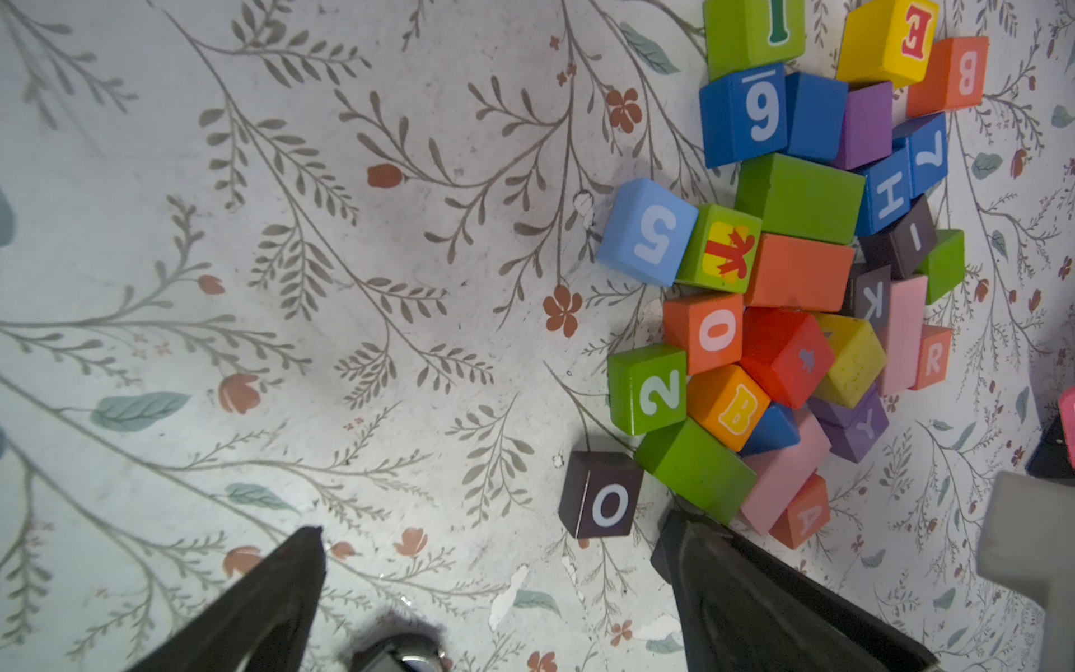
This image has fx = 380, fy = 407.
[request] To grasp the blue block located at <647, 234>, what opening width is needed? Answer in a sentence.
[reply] My estimate is 3.2 cm.
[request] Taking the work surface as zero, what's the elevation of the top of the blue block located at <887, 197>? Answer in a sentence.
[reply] It reaches 1.6 cm.
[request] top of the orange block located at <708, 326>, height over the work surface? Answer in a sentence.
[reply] Its top is 1.5 cm up.
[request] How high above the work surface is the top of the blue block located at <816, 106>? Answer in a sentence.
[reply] It reaches 1.6 cm.
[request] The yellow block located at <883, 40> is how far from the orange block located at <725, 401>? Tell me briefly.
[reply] Roughly 15.7 cm.
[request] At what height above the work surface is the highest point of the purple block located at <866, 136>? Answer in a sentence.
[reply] It reaches 1.6 cm.
